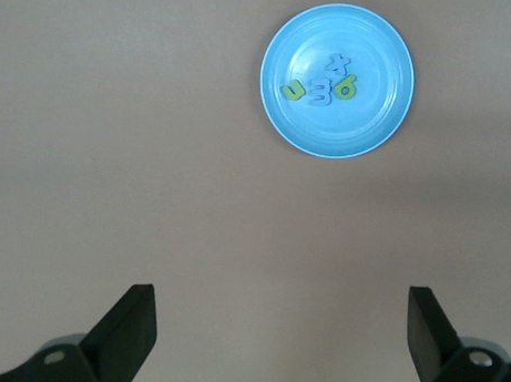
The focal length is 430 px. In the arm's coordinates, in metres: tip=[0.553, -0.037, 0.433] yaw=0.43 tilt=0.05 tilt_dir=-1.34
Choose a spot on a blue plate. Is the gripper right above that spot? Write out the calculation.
Blue plate: at (338, 66)
Where the gripper would land: (304, 151)
Error right in the picture ≈ 0.049 m
Error up in the picture ≈ 0.111 m
Picture right, in the arm's axes = (cos(yaw), sin(yaw)) = (cos(0.43), sin(0.43)) = (0.909, 0.417)
Picture up, in the arm's axes = (-sin(yaw), cos(yaw)) = (-0.417, 0.909)
Move = error right * picture right + error up * picture up = 0.049 * (0.909, 0.417) + 0.111 * (-0.417, 0.909) = (-0.002, 0.121) m
Goal = tip + move = (0.553, -0.037) + (-0.002, 0.121) = (0.551, 0.084) m
Distance to move = sqrt((-0.002)^2 + 0.121^2) = 0.121 m
Lined up (within 0.02 m)? 0.121 >= 0.02, so no
